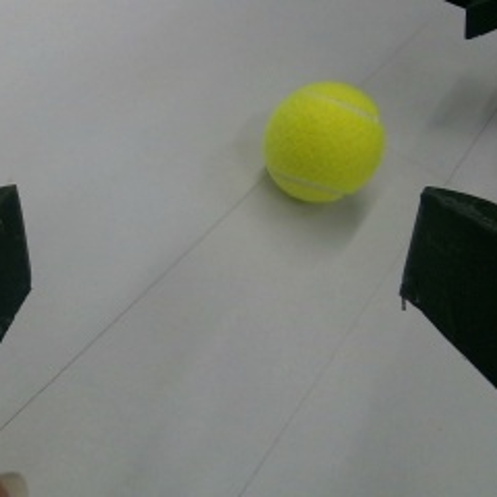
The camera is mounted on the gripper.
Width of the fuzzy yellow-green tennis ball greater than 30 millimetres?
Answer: Yes.
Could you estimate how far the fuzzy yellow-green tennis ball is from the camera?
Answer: 228 millimetres.
